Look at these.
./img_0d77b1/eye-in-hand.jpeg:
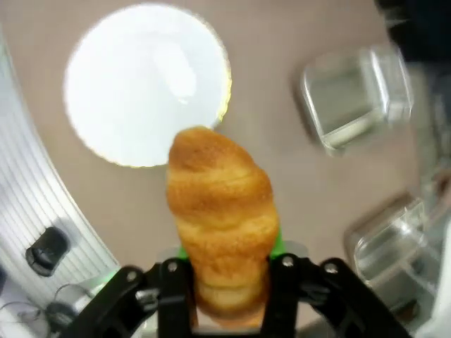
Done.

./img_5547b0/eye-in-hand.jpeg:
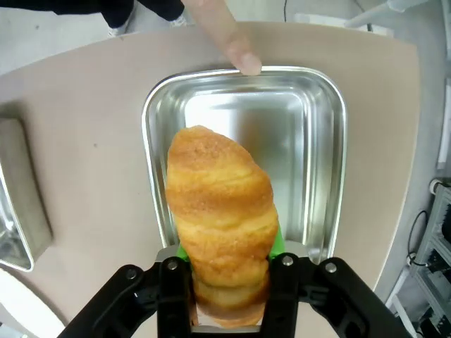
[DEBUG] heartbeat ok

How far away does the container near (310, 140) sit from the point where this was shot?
~19 centimetres
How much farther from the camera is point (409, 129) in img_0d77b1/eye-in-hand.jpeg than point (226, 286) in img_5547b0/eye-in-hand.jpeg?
28 centimetres
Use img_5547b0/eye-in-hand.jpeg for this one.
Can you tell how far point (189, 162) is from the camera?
~10 centimetres
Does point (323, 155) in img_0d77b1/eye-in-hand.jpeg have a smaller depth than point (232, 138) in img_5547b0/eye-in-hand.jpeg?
no
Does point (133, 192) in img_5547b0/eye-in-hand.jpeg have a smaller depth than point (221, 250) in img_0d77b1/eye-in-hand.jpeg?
no
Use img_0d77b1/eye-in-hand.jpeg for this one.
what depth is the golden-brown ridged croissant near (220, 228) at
~10 centimetres
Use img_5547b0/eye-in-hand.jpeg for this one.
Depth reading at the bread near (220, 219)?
~10 centimetres
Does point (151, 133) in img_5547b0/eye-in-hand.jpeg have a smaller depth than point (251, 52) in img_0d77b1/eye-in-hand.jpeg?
yes
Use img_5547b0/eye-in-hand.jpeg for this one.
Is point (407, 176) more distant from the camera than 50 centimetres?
no
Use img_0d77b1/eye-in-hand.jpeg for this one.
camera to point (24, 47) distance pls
~27 centimetres
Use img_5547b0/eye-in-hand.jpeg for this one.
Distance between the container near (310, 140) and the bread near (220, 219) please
~13 centimetres
